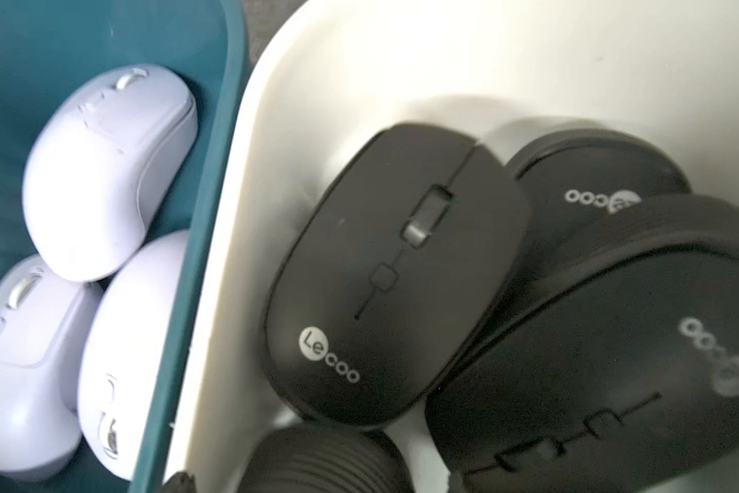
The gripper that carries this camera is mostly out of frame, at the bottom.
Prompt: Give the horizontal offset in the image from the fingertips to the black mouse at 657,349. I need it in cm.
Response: 7.3 to the right

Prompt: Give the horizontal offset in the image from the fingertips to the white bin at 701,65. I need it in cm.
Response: 10.3 to the right

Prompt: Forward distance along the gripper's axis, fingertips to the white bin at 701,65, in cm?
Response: 4.9

